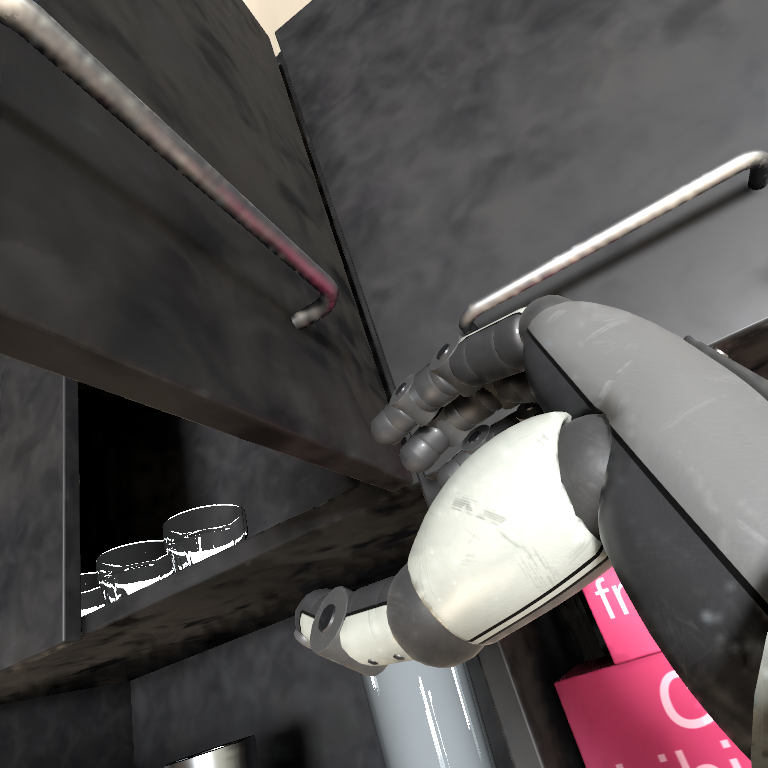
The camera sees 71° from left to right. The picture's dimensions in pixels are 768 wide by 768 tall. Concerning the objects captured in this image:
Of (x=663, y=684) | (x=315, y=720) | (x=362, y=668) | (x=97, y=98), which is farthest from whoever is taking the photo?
(x=315, y=720)

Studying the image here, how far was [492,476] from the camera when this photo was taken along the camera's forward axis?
79 mm

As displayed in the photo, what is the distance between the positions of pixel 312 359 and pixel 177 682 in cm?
62.0

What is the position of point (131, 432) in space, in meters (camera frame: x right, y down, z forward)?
(-0.409, 0.079, 0.865)

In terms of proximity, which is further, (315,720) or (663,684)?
(315,720)

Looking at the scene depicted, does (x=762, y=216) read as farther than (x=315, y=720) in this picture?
No

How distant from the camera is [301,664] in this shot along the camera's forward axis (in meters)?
0.60

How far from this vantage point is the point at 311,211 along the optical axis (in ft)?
1.18

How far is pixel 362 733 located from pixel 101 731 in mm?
347

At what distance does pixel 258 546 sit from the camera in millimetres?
353

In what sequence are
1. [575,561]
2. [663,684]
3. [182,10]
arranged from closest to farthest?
[575,561] → [663,684] → [182,10]

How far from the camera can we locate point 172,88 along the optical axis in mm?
242

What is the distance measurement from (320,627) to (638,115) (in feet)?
1.02

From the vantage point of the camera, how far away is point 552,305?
0.376ft

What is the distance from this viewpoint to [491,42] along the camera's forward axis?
36.5 cm

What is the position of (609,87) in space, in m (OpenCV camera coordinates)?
(0.131, -0.172, 0.310)

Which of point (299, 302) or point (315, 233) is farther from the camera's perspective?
point (315, 233)

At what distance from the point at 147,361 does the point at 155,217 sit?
63mm

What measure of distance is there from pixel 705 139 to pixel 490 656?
28.3cm

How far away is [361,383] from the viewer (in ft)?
0.95

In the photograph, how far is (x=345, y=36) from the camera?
0.45 meters

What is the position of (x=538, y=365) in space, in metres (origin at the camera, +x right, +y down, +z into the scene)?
(0.028, -0.003, 0.097)

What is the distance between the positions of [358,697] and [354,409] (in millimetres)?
430
